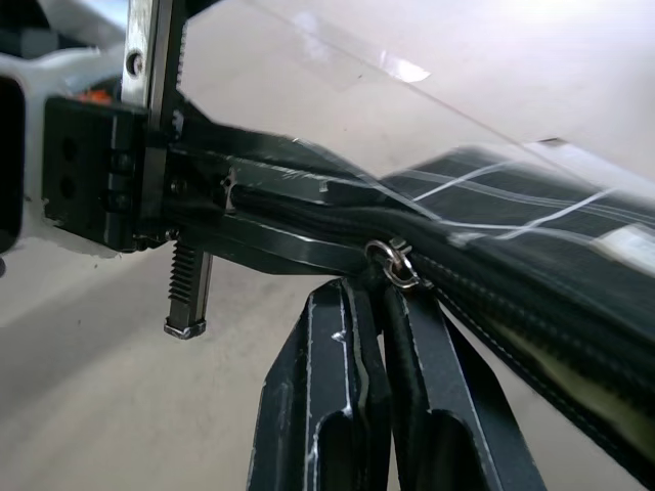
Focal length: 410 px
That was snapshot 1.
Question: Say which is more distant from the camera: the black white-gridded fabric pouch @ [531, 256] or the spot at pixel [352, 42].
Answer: the spot at pixel [352, 42]

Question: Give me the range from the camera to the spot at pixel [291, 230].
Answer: 9.9 centimetres

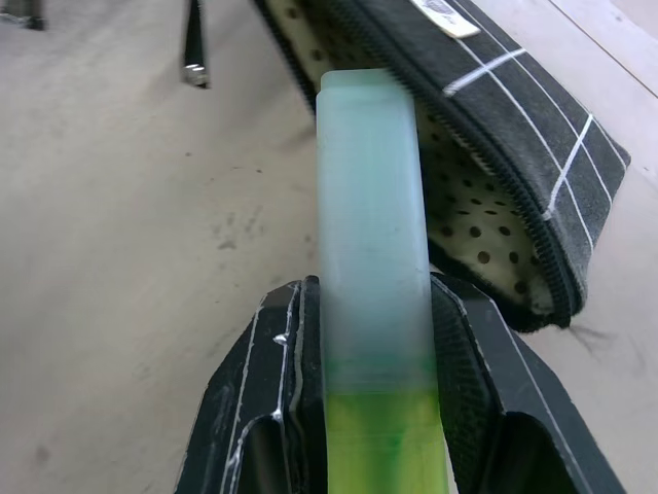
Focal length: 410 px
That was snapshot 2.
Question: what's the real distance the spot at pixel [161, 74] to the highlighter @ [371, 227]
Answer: 16.5 centimetres

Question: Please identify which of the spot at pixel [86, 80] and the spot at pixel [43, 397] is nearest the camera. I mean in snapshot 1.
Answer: the spot at pixel [86, 80]

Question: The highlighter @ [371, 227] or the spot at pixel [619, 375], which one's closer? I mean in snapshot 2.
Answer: the highlighter @ [371, 227]

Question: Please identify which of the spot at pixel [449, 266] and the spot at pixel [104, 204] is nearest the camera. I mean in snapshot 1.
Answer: the spot at pixel [449, 266]

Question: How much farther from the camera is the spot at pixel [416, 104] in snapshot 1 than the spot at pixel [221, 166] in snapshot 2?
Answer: 8.5 centimetres

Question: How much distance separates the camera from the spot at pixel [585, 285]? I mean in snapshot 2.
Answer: 10.7 centimetres

